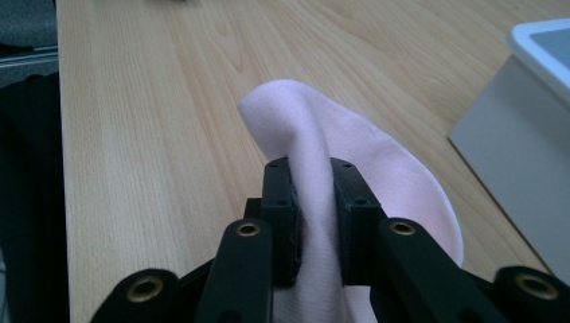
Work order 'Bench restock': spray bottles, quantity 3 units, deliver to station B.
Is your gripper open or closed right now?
It is closed on the material between its jaws.
Out of the spot at column 340, row 89 and the spot at column 237, row 19, which is closer in? Reply in plain English.
In this photo, of the spot at column 340, row 89 and the spot at column 237, row 19, the one closer to the camera is the spot at column 340, row 89.
Please verify whether the lens is less than 0.07 m from the spot at column 218, row 194.
No
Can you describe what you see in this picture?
My black gripper is holding a soft pink cloth above a light wooden table, with part of a pale box off to the right.
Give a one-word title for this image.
Grasp
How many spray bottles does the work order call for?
3 units
Which is closest to the camera between the spot at column 483, row 257 and the pink cloth at column 350, row 146? Reply in plain English.
Between the spot at column 483, row 257 and the pink cloth at column 350, row 146, the lens is nearest to the pink cloth at column 350, row 146.
